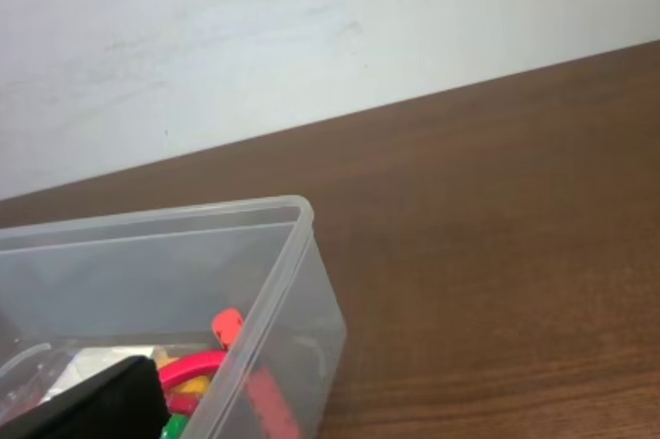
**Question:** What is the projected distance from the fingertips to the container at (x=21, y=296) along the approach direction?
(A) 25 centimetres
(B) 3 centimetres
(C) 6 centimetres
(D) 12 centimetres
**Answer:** (A) 25 centimetres

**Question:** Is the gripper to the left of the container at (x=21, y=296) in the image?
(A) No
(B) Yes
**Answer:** (A) No

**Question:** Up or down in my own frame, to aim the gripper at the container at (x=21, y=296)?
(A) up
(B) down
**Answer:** (B) down

